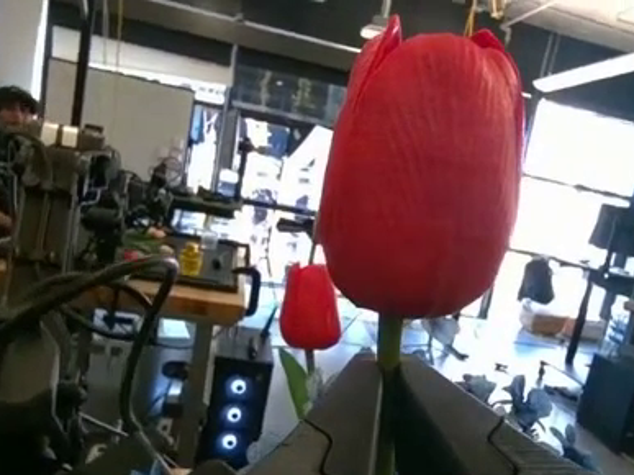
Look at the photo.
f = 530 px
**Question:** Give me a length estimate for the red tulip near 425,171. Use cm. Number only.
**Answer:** 5.0

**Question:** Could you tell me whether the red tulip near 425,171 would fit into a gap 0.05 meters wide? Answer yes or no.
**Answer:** Yes

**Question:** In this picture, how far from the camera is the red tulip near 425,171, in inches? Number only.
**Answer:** 3.6

